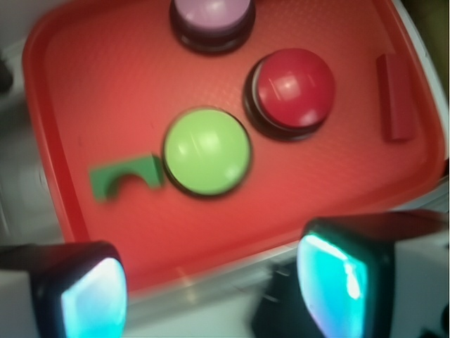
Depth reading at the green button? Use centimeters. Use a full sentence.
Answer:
In this image, the depth of the green button is roughly 19.8 cm.
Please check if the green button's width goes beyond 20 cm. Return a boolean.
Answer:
False
